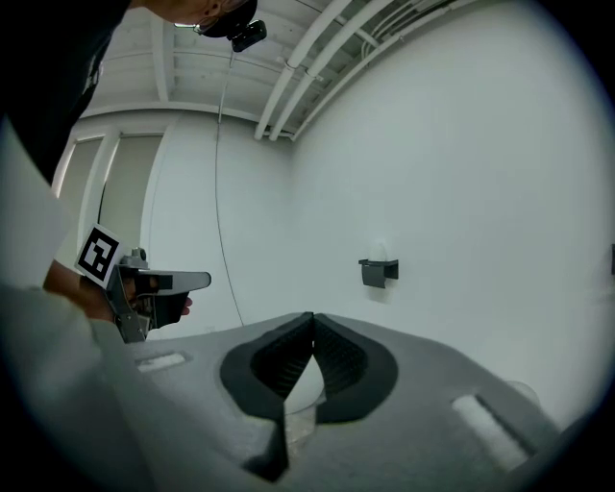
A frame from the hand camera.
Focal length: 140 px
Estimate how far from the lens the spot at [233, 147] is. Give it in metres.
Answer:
About 1.384 metres.
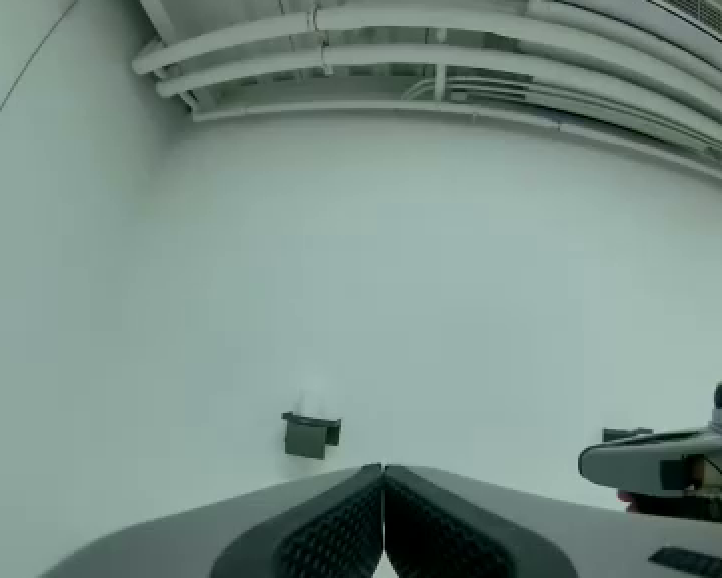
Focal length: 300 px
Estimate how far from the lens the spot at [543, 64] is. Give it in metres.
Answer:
About 1.021 metres.
